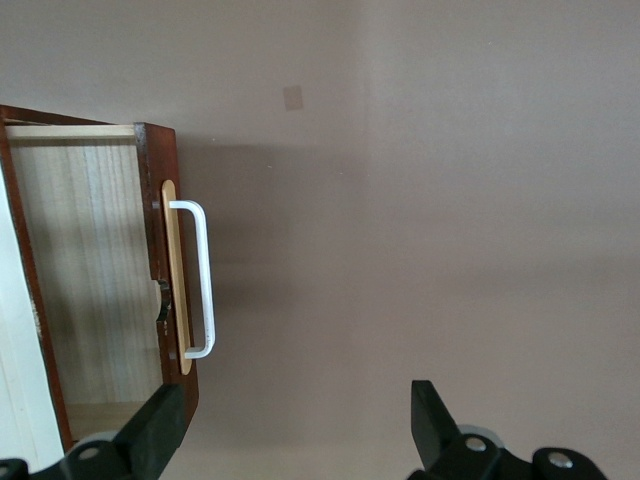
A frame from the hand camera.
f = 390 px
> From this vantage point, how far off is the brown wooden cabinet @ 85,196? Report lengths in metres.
0.376
